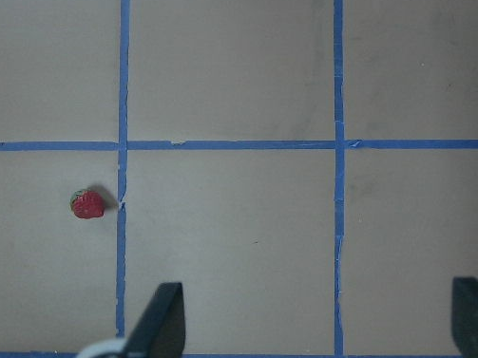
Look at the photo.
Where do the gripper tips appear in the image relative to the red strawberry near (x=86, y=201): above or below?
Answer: The gripper tips appear below the red strawberry near (x=86, y=201) in the image.
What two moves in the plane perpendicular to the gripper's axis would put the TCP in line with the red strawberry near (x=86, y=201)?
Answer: To center the red strawberry near (x=86, y=201) on the tool axis, the gripper moves 22.2 cm to the left and 4.9 cm down.
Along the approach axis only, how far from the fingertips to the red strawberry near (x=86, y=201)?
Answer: Roughly 30.3 cm.
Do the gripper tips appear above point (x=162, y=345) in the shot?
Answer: Yes.
